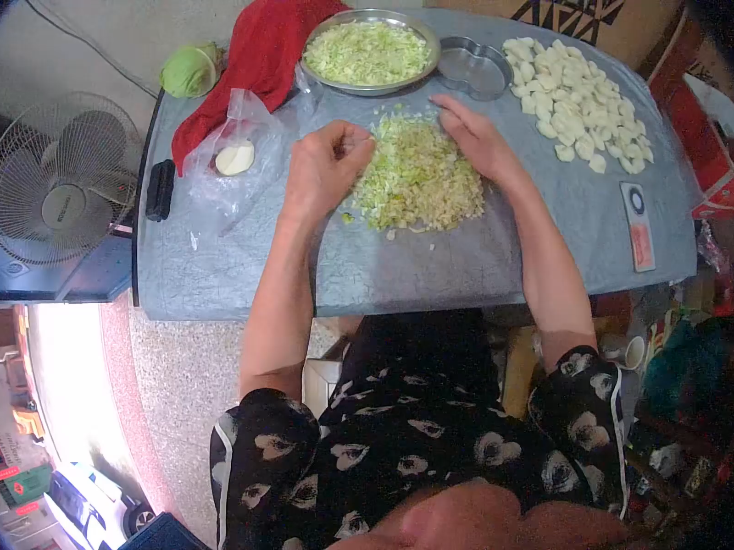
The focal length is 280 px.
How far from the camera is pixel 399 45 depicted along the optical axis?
337 mm

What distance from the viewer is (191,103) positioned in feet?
1.307

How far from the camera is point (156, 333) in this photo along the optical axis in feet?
3.713

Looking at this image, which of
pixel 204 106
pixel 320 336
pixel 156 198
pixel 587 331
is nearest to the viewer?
pixel 587 331

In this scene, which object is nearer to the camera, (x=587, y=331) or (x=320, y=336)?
(x=587, y=331)

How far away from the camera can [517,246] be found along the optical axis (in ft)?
1.141

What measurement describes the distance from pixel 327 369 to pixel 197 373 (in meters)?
0.898

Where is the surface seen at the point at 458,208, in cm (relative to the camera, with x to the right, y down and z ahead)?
(11.8, -8.5, 34.2)

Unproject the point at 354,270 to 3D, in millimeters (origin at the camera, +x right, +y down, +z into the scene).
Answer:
(-15, -5, 360)

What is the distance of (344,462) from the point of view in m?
0.240

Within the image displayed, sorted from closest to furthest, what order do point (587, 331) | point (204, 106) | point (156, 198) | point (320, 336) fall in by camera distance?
point (587, 331), point (204, 106), point (156, 198), point (320, 336)

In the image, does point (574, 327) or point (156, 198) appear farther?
point (156, 198)

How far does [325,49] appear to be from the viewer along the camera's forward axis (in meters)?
0.305

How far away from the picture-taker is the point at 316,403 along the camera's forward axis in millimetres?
640

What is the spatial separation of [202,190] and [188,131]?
117 millimetres

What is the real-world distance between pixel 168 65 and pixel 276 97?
0.230 metres

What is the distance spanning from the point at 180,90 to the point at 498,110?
532 millimetres

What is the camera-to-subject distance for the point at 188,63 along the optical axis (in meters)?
0.294

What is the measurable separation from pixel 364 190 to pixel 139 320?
1.499 m

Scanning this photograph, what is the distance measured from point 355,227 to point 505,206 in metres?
0.212

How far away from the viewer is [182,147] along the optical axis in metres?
0.337

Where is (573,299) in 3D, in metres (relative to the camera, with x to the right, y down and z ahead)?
(0.257, 0.031, 0.280)
